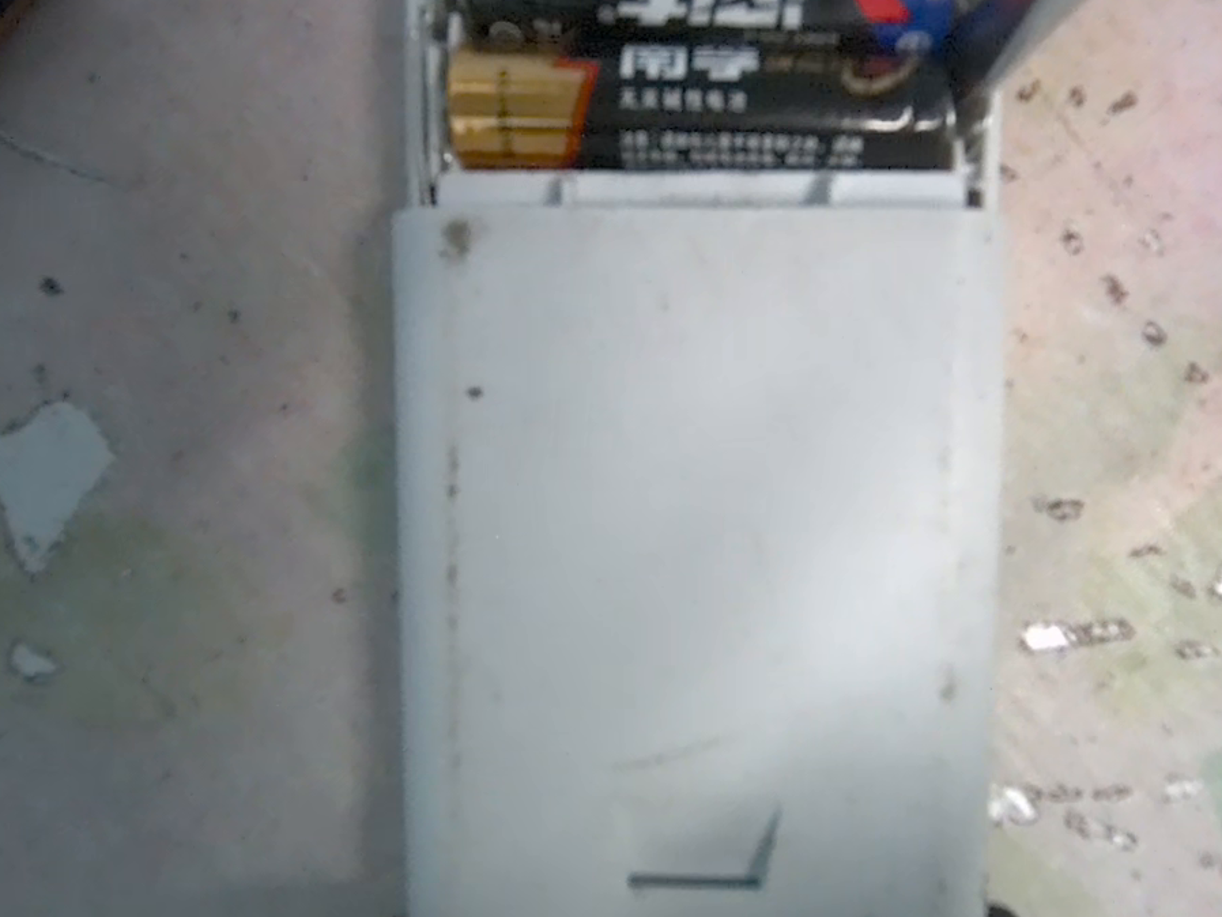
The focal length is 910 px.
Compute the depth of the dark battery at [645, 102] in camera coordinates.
8.2 cm
